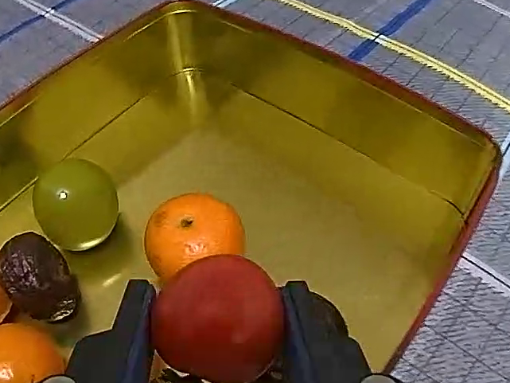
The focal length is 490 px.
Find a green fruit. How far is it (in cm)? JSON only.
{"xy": [74, 195], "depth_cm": 18.2}
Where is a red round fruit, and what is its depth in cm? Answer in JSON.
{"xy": [219, 314], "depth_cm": 10.0}
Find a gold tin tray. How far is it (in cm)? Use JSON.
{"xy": [357, 188], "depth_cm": 21.2}
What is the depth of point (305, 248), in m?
0.195
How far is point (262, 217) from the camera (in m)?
0.207
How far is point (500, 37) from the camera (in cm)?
28.4
